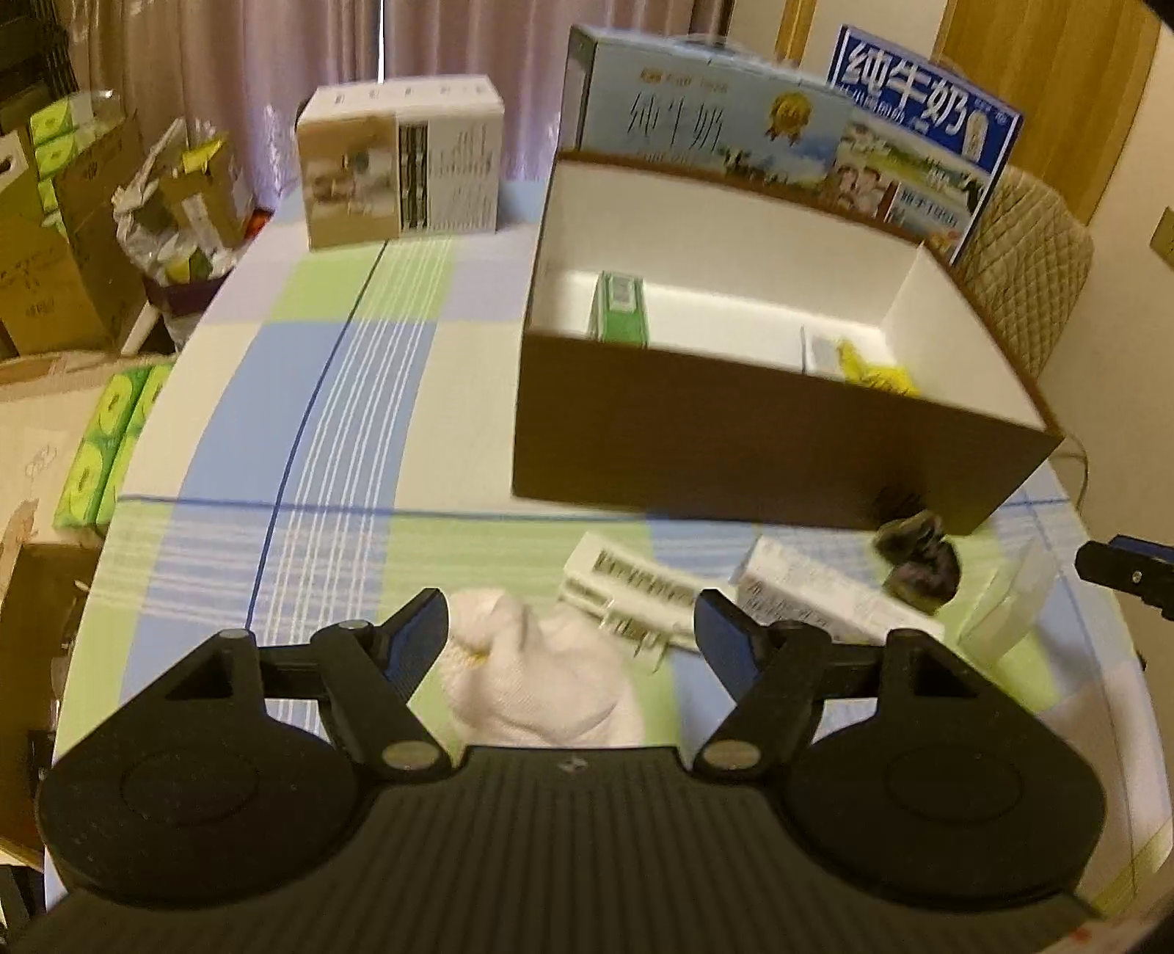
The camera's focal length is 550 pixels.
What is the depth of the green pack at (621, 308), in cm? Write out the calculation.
Actual size ≈ 3.4 cm
Edge pixels: (592, 306), (644, 311)
Size in pixels = √((644 - 592)² + (311 - 306)²) = 52 px
Depth = focal length · actual size / size in pixels = 550 · 3.4 / 52 = 36.0 cm
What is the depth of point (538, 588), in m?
0.282
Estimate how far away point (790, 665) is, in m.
0.084
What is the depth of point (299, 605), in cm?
25.4
